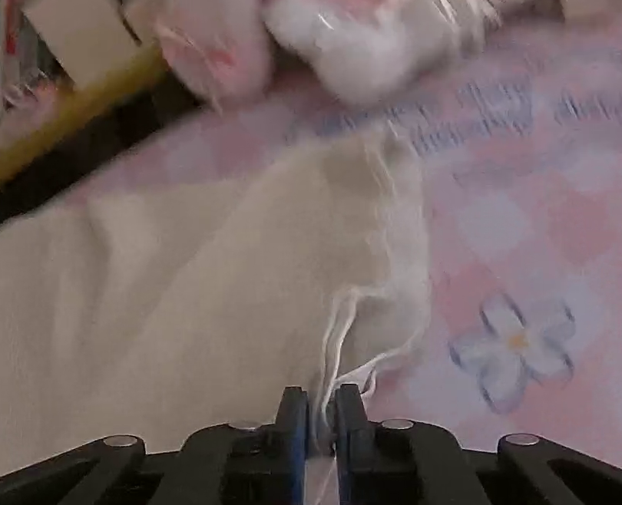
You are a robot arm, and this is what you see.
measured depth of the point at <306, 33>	10.5 in
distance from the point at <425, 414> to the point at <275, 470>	4.2 in
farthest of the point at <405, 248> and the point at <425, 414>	the point at <405, 248>
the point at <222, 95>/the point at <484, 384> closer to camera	the point at <484, 384>
